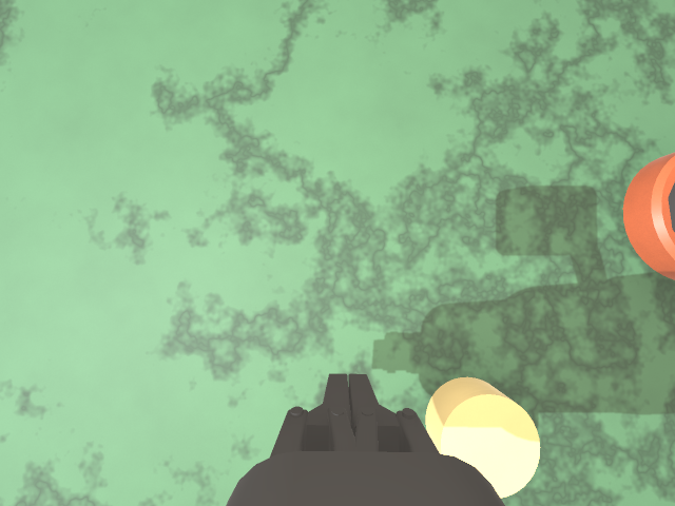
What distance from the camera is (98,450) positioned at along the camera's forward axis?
0.579ft

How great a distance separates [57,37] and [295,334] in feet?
0.890

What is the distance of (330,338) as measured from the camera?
182 millimetres

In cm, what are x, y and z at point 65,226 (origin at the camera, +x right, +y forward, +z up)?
(-18.4, 18.8, 1.8)

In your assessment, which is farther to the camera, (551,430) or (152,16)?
(152,16)

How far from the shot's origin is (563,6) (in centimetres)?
20.1

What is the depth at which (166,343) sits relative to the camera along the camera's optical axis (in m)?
0.182

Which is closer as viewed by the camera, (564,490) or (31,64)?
(564,490)

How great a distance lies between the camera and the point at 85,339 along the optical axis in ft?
0.597

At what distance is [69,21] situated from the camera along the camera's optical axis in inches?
7.86

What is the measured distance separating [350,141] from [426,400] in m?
0.180

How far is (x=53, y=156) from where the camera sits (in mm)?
192

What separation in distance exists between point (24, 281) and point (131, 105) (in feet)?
0.454

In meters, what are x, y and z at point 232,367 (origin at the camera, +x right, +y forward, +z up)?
(-0.068, 0.181, -0.075)

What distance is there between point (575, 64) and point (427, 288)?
19.2cm

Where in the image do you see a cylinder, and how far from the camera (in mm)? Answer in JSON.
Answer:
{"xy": [484, 432], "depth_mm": 153}

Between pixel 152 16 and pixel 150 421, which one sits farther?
pixel 152 16

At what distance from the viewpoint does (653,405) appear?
180 mm
